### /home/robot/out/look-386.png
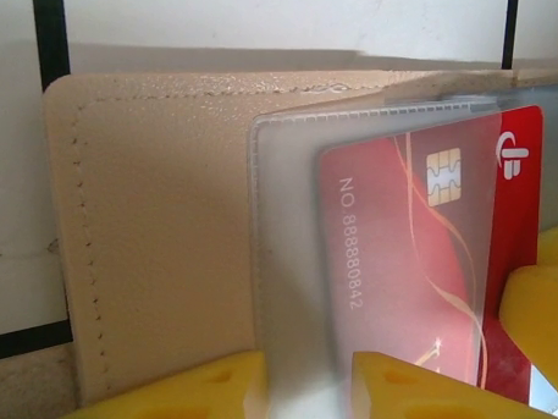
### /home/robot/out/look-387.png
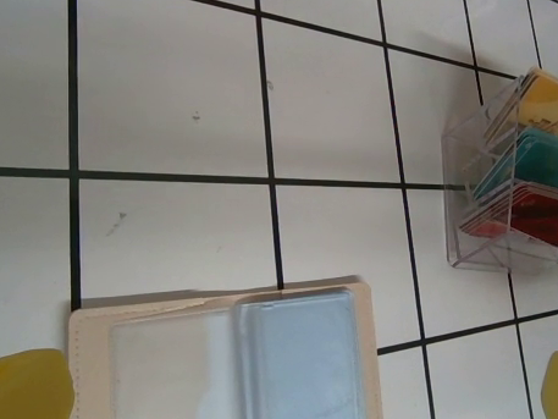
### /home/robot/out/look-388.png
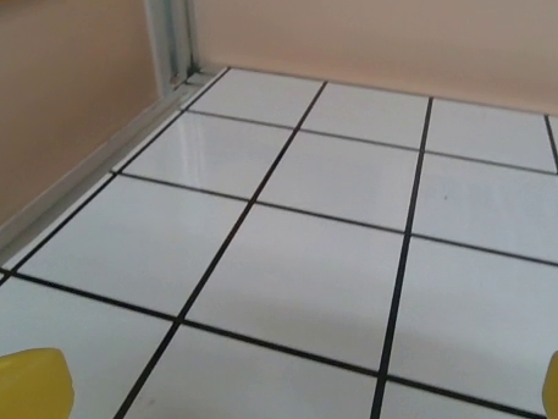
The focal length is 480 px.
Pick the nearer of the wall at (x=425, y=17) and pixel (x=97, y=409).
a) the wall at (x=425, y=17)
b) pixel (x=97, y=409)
b
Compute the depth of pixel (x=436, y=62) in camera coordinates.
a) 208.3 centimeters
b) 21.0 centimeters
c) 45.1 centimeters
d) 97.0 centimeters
c
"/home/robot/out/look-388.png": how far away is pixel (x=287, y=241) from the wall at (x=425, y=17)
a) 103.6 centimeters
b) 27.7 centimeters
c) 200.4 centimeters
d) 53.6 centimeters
b
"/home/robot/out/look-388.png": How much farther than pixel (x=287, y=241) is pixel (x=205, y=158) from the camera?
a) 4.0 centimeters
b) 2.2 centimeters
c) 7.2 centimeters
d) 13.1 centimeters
c
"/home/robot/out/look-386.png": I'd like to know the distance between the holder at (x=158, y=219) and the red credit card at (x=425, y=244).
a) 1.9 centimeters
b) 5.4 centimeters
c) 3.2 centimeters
b
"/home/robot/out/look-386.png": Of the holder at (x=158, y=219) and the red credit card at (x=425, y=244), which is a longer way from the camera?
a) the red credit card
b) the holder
a
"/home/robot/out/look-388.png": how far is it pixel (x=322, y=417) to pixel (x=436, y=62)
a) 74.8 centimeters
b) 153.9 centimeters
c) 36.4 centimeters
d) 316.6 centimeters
c
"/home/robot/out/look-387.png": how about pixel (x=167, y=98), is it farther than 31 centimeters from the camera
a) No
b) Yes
a
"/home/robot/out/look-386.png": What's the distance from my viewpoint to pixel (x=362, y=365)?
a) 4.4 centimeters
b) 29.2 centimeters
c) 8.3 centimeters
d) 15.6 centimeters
c
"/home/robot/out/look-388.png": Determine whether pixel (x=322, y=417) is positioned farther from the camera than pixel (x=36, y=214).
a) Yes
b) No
b
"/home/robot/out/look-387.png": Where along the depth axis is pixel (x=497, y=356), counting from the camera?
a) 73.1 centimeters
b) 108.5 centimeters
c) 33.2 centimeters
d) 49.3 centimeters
c
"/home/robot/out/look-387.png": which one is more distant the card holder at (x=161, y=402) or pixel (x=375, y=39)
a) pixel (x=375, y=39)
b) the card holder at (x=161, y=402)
a
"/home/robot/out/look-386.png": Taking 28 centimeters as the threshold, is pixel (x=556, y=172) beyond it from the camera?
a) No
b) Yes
a
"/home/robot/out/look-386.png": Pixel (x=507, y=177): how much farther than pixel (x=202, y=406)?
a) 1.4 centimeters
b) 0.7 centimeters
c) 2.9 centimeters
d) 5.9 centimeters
c
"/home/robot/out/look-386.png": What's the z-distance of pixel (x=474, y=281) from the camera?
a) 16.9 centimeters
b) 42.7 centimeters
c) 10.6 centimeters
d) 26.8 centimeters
c
